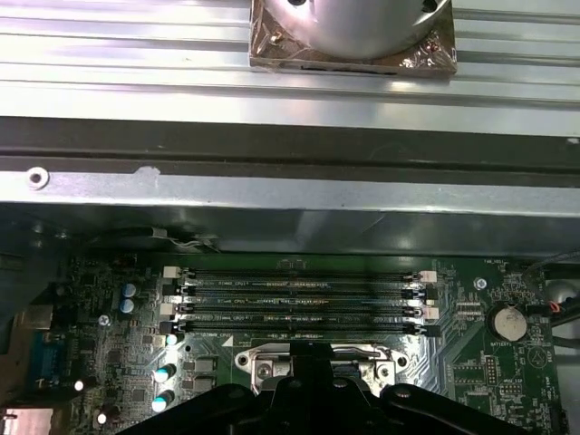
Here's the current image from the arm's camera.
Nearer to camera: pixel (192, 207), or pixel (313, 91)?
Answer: pixel (192, 207)
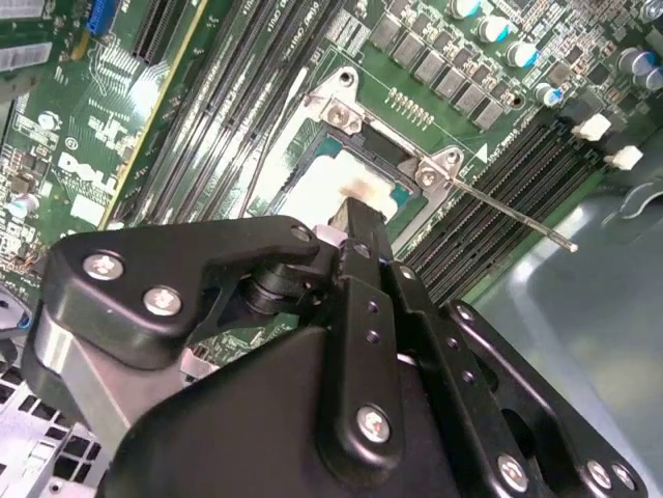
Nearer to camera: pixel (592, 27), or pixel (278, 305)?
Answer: pixel (278, 305)
